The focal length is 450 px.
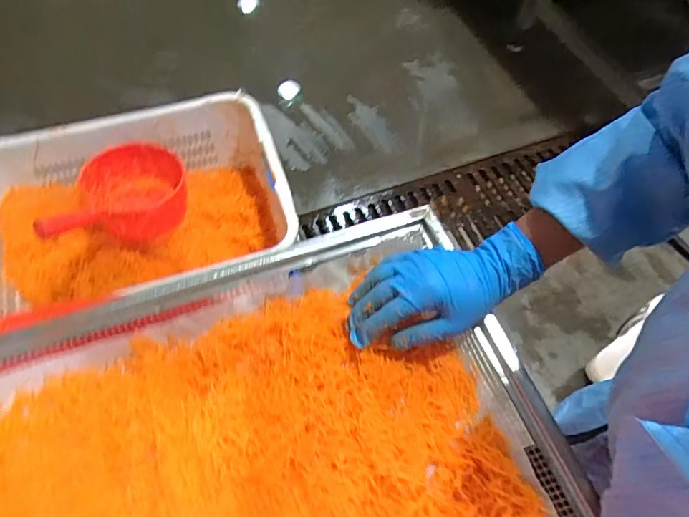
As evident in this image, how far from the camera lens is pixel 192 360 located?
0.451 meters

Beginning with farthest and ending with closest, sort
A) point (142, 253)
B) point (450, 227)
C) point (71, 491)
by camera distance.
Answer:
point (450, 227) > point (142, 253) > point (71, 491)

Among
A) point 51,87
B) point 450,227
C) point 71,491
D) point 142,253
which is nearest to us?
point 71,491

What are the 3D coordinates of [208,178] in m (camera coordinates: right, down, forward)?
(-0.324, -0.191, 1.086)

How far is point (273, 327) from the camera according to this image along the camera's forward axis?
469 millimetres

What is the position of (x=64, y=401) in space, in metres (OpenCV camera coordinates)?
(-0.269, 0.137, 0.435)

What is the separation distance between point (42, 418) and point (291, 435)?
0.235 meters

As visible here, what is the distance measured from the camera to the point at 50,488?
40.6 centimetres

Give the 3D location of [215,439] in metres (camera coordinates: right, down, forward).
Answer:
(-0.120, 0.169, 0.424)

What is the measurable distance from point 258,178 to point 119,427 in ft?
2.608

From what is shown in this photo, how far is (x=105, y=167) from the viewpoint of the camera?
38.41 inches

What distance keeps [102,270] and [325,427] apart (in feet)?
2.353

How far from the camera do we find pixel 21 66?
1685 millimetres

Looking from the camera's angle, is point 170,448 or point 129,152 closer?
point 170,448

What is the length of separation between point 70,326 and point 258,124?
1.975 ft

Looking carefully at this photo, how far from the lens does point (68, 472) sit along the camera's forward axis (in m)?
0.412

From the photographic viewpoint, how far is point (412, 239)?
50.8 centimetres

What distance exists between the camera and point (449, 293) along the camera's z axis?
1.364 ft

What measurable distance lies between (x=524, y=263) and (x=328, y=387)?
0.220 metres

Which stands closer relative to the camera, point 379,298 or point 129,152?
point 379,298

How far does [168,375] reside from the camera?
17.52 inches

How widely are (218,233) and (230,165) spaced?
0.237 m
